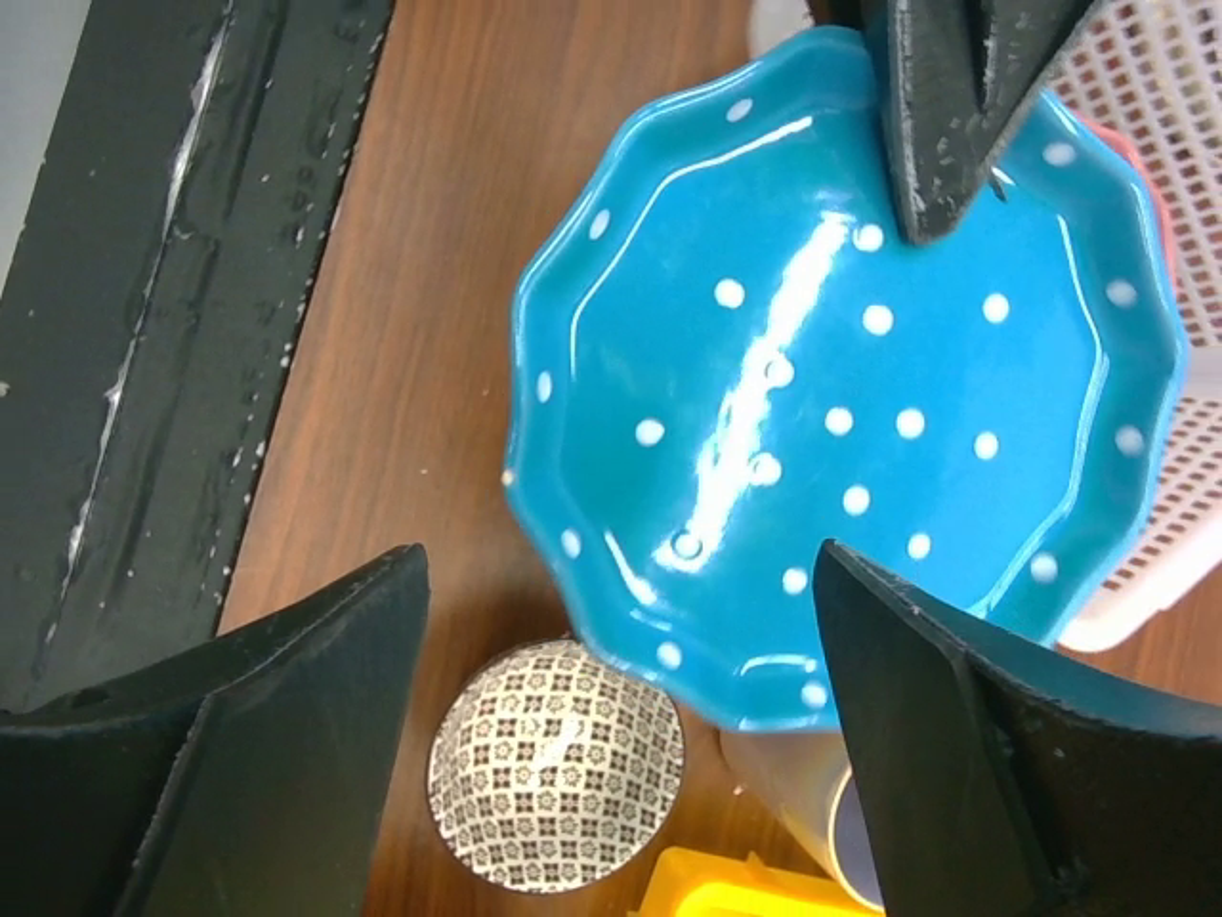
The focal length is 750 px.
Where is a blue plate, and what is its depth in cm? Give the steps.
Position in the image: (753, 377)
Edges: (512, 501), (1157, 246)
Apparent span = sqrt((1157 - 512)**2 + (501 - 246)**2) = 694 px
True span ~ 18.8 cm
Depth = focal length * true span / apparent span = 750 * 18.8 / 694 = 20.3 cm
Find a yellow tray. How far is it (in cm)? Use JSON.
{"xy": [694, 883], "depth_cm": 35.9}
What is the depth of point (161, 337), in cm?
32.5
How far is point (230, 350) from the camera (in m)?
0.335
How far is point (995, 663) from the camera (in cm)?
8.4
